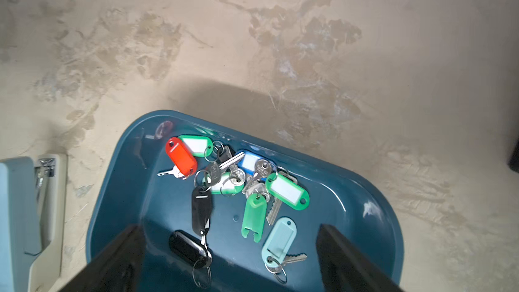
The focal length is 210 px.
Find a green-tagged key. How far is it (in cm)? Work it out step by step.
Location: (281, 187)
Edges: (267, 178), (308, 205)
Size in the image = sqrt((308 - 267)**2 + (205 - 178)**2) = 49 px
Actual size ~ 5.0 cm
Depth = focal length * actual size / size in the image = 210 * 5.0 / 49 = 21.4 cm
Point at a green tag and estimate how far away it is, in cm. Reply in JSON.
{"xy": [254, 213], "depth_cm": 22.6}
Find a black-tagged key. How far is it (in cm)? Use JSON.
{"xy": [201, 193], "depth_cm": 23.6}
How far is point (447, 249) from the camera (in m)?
0.194
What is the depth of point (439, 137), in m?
0.208
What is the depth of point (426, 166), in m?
0.206
